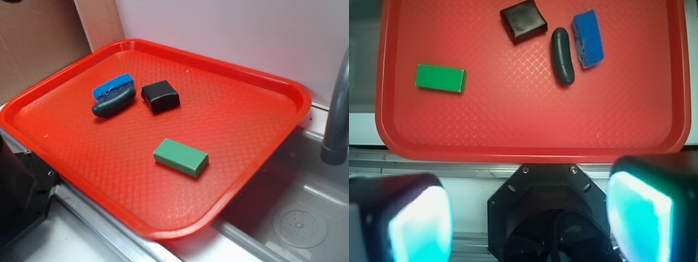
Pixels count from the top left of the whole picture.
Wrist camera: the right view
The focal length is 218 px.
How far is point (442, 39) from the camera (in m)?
0.279
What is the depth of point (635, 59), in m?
0.282
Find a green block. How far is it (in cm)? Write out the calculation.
Location: (441, 78)
Edges: (415, 75), (465, 81)
Size in pixels = √((465 − 415)² + (81 − 75)²) = 50 px
True size ≈ 6.2 cm
Depth = focal length × true size / size in pixels = 218 × 6.2 / 50 = 27.0 cm
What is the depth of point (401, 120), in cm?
27.4
